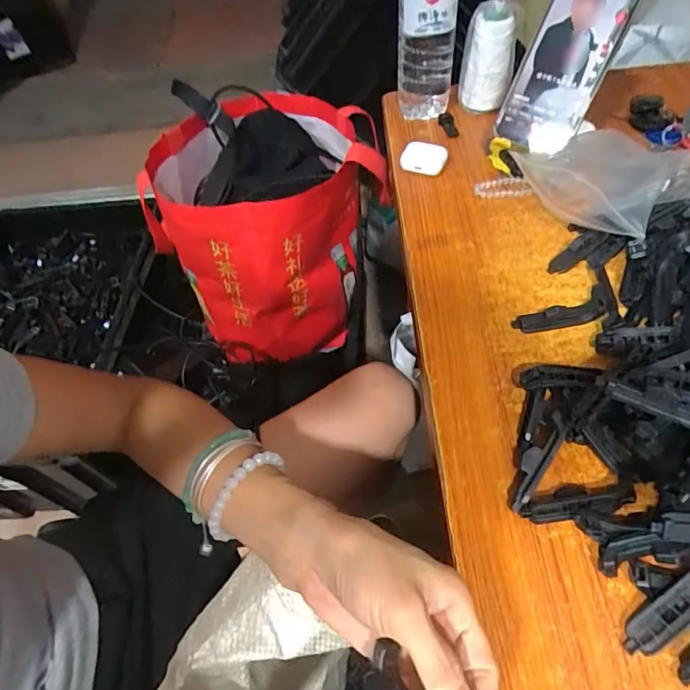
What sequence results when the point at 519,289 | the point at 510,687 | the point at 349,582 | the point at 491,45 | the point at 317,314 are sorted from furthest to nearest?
the point at 317,314
the point at 491,45
the point at 519,289
the point at 510,687
the point at 349,582

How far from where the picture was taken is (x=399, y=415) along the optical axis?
0.473 metres

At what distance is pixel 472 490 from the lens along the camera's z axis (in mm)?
339

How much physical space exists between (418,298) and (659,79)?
50.3 centimetres

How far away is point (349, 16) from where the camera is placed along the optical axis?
845mm

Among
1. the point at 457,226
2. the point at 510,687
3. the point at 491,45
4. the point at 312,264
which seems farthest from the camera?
the point at 312,264

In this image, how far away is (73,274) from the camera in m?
0.994

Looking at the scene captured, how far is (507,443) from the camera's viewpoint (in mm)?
358

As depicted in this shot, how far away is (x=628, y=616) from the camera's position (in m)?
0.287

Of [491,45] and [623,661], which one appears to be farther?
[491,45]

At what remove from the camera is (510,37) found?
0.557 metres

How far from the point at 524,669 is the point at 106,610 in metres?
0.291

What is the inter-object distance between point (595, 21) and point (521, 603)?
1.724 ft

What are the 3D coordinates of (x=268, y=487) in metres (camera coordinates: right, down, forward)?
(-0.045, 0.083, 0.284)

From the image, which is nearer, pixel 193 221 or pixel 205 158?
pixel 193 221

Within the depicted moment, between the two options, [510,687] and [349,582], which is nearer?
[349,582]

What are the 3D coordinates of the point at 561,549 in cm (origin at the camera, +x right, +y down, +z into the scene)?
(13.9, 13.1, 31.1)

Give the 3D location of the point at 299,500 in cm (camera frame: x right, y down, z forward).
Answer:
(-2.5, 8.6, 26.8)

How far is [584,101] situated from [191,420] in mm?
486

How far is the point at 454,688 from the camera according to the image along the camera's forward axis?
0.216 metres

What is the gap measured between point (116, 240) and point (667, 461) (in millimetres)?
1054

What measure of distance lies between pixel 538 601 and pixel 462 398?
14.5 centimetres

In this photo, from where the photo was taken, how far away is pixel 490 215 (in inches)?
19.94
